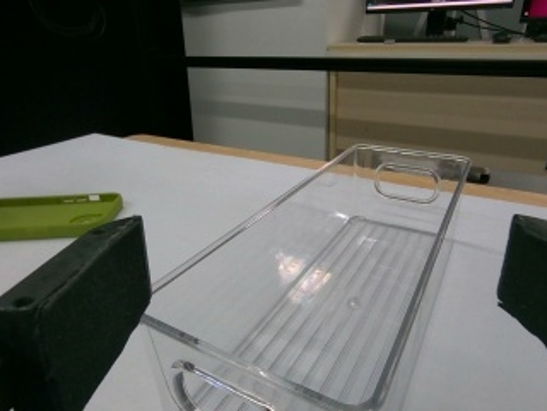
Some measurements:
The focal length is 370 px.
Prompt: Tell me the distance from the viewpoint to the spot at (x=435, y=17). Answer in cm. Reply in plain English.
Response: Along the camera's viewing axis, the spot at (x=435, y=17) is 165 cm out.

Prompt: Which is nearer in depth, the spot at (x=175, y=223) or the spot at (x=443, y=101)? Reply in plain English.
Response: The nearer to the camera, of the spot at (x=175, y=223) and the spot at (x=443, y=101), is the spot at (x=175, y=223).

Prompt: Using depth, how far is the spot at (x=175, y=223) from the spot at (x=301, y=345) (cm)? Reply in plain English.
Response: The real-world distance between the spot at (x=175, y=223) and the spot at (x=301, y=345) is approximately 20 cm.

